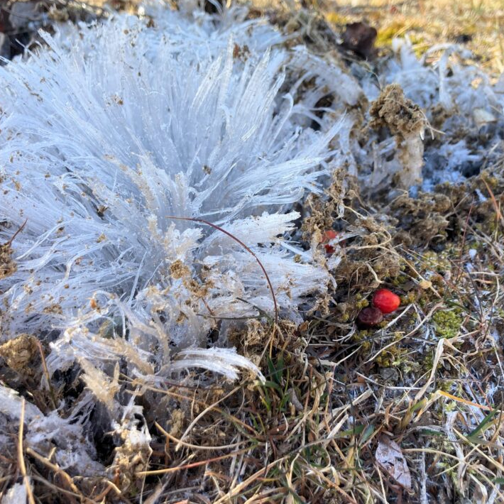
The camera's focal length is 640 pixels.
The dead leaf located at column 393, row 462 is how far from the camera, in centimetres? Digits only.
17.8
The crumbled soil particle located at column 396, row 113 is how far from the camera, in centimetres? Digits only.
22.1
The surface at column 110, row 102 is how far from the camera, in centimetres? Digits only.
20.3
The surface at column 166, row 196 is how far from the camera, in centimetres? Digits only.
18.9
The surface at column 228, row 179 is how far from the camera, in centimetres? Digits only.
21.2
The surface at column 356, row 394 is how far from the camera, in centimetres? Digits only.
19.1
